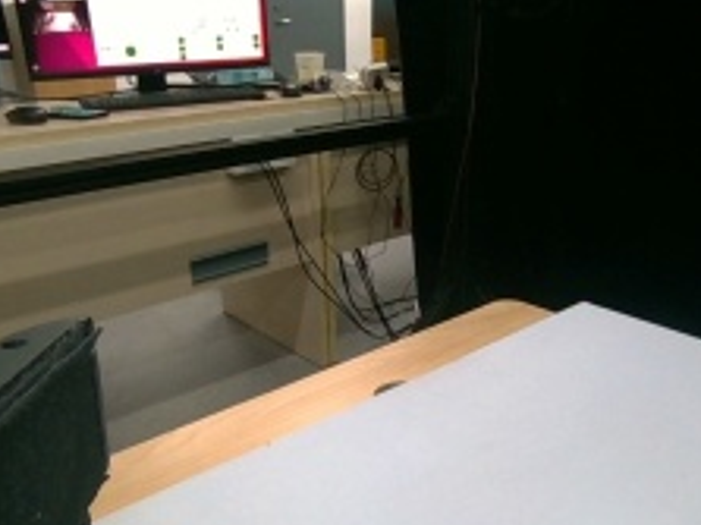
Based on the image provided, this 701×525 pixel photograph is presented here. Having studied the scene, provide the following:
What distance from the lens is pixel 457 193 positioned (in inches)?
62.96

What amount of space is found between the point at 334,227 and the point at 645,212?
78.6cm

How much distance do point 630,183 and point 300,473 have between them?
1205 mm

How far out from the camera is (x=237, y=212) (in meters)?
1.646

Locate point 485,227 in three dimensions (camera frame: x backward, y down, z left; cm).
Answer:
(-165.5, -8.2, -32.7)

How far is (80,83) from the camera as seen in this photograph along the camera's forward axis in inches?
71.45

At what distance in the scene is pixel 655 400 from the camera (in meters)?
0.534

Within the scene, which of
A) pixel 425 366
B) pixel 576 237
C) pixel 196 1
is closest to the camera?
pixel 425 366

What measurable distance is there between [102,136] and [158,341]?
0.932m

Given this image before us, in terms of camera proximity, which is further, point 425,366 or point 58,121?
point 58,121

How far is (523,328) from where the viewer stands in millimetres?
670

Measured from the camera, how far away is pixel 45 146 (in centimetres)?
127.2

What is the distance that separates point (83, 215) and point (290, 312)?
29.08 inches

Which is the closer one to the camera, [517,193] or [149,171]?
[149,171]

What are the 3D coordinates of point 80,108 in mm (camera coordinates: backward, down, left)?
(-1540, -342, 602)

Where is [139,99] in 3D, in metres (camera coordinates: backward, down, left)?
(-1.684, -0.396, 0.512)

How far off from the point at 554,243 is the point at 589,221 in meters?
0.131

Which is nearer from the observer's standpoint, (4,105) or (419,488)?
(419,488)

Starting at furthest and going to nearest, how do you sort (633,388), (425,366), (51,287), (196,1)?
1. (196,1)
2. (51,287)
3. (425,366)
4. (633,388)

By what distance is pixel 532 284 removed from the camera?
1.756m

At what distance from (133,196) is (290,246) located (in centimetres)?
44.0

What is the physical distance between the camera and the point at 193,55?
1.811 meters

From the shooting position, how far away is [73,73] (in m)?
1.702
